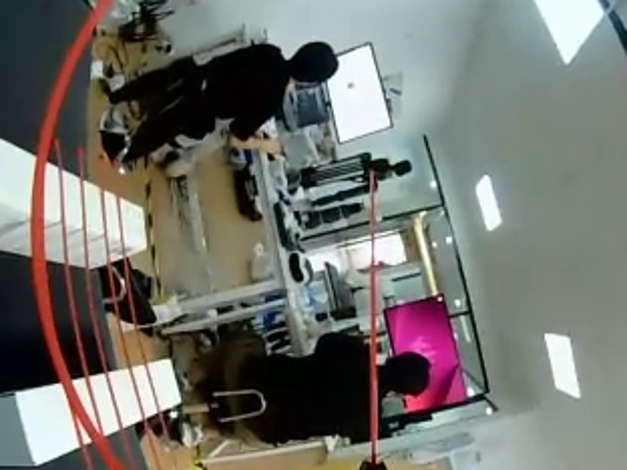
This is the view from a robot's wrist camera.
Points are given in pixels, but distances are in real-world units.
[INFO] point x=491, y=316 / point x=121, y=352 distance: 452 cm
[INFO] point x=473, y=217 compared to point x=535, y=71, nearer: Point x=535, y=71
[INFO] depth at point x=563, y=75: 227 cm
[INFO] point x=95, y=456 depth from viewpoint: 44 cm
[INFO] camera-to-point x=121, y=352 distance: 172 cm
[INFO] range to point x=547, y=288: 337 cm
